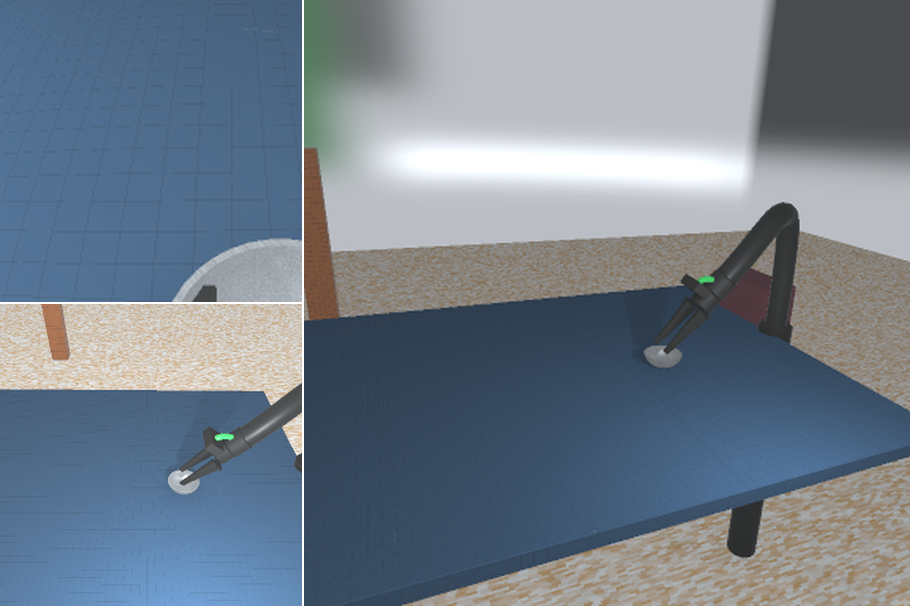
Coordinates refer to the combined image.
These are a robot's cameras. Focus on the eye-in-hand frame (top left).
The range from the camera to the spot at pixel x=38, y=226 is 22.3 cm.
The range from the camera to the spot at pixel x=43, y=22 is 36.7 cm.
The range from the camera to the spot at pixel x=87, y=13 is 36.5 cm.
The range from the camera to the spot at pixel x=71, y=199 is 23.1 cm.
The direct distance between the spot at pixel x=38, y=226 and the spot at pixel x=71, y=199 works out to 2.2 cm.
